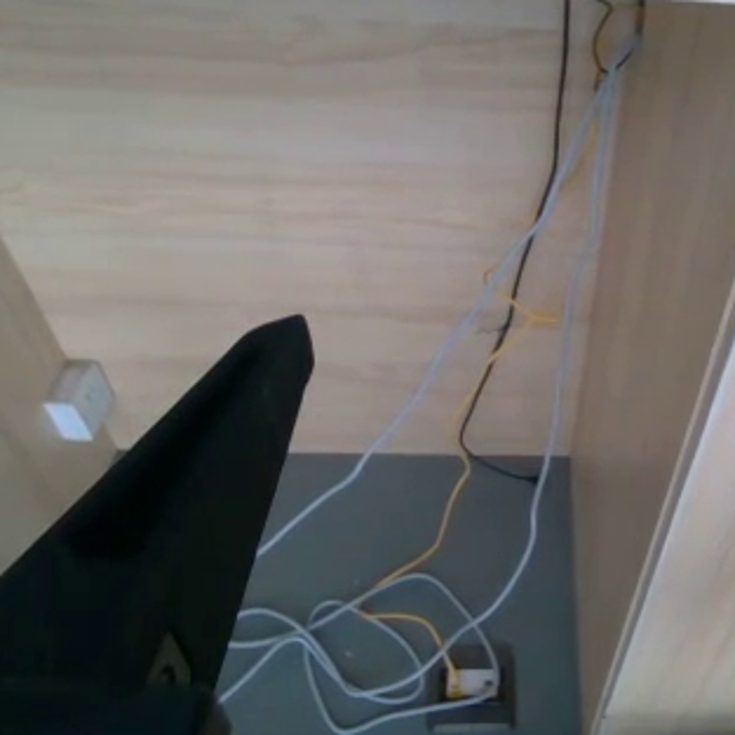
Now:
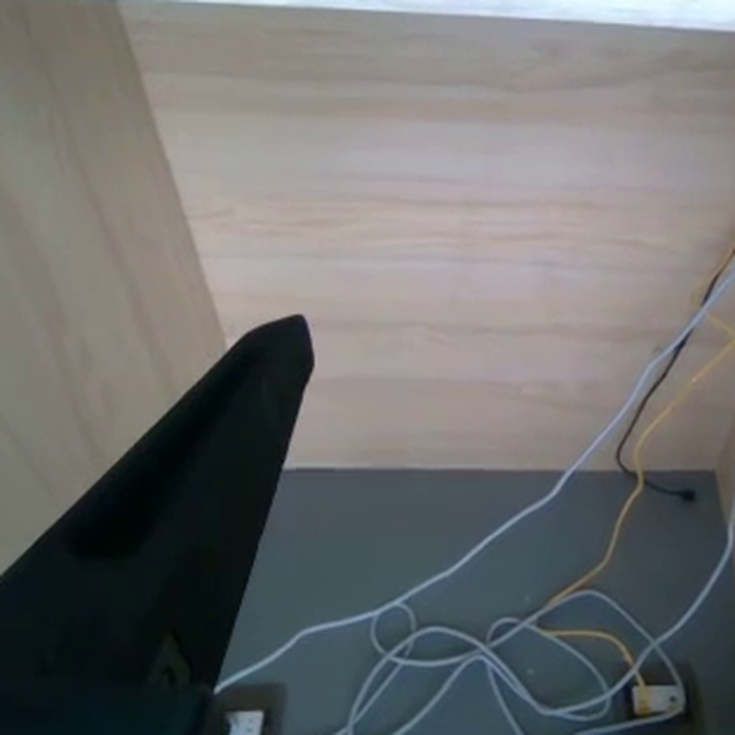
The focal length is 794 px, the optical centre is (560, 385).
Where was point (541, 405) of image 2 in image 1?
[378, 387]
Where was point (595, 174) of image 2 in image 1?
[379, 151]
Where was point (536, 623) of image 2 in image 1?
[360, 606]
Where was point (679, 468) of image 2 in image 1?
[533, 455]
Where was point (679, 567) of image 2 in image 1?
[515, 553]
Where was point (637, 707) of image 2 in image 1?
[449, 691]
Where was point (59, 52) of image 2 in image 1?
out of view
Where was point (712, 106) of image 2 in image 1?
[483, 81]
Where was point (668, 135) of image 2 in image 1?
[444, 110]
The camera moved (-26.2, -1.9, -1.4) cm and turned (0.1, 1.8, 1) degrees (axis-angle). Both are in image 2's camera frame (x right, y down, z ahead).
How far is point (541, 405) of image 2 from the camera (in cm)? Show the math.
Same point in image 1: (378, 387)
Lens distortion: small
Corrected for the turn = (378, 387) rotated by (-0.1, -1.8, -1) degrees = (352, 392)
Parallax in x = 352 - 541 = -189 px
Pixels from centre = 352 - 560 = -208 px
Depth = (focal length * move right - pixels from centre * move ahead) / parallax = (794 * (-26.2) - (-208) * (-1.4)) / (-189) = (-20802.8 - 291.2) / (-189) = -21094 / (-189) = 111.6 cm
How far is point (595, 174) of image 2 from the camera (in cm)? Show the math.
Same point in image 1: (379, 151)
Lens distortion: small
Corrected for the turn = (379, 151) rotated by (-0.1, -1.8, -1) degrees = (349, 154)
Parallax in x = 349 - 595 = -246 px
Pixels from centre = 349 - 560 = -211 px
Depth = (focal length * move right - pixels from centre * move ahead) / parallax = (794 * (-26.2) - (-211) * (-1.4)) / (-246) = (-20802.8 - 295.4) / (-246) = -21098.2 / (-246) = 85.8 cm
